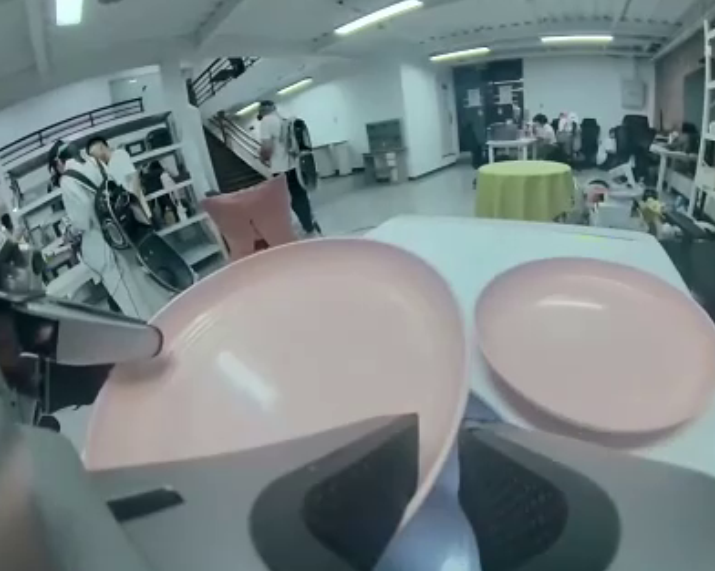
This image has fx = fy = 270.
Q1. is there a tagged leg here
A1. No.

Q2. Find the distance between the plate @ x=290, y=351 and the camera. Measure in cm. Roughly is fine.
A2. 18 cm.

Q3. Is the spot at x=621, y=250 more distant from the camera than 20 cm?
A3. Yes.

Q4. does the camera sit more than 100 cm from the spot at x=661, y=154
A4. Yes.

